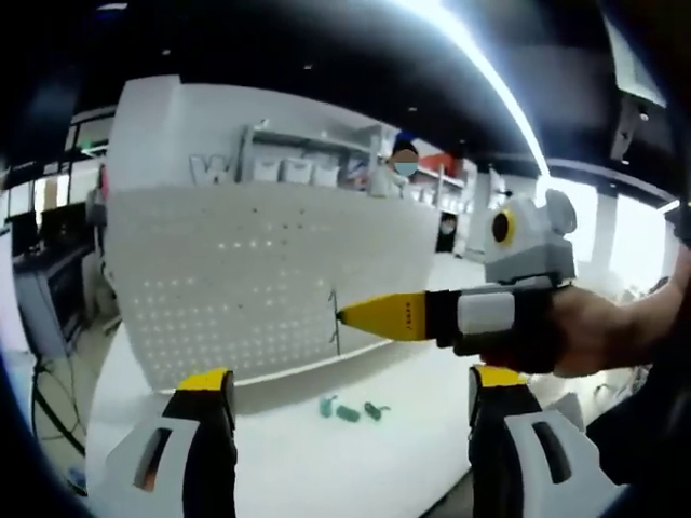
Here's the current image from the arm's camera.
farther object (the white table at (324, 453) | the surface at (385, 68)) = the surface at (385, 68)
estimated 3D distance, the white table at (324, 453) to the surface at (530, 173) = 6152 millimeters
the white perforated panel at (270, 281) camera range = 370 millimeters
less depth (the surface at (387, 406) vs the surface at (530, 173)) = the surface at (387, 406)
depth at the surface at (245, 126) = 2240 millimeters
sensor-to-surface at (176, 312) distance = 284 millimeters
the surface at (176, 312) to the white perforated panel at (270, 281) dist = 173 millimeters
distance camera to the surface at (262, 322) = 381 millimeters
